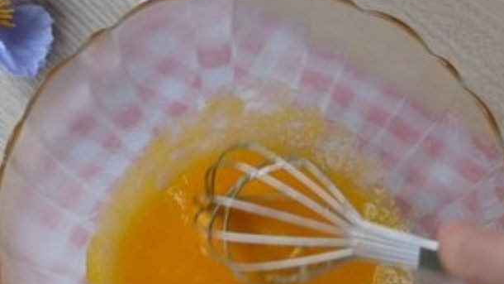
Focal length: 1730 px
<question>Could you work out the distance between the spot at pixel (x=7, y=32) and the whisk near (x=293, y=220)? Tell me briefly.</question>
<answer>Estimated: 16.4 centimetres.</answer>
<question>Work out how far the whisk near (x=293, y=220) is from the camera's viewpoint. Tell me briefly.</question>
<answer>Roughly 70.7 centimetres.</answer>
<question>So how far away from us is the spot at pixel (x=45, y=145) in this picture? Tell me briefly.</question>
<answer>The spot at pixel (x=45, y=145) sits about 74.2 centimetres away.</answer>
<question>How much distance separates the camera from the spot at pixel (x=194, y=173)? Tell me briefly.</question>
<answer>Its depth is about 76.8 centimetres.</answer>
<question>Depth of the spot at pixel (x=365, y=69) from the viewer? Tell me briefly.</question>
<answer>I'd estimate 76.0 centimetres.</answer>
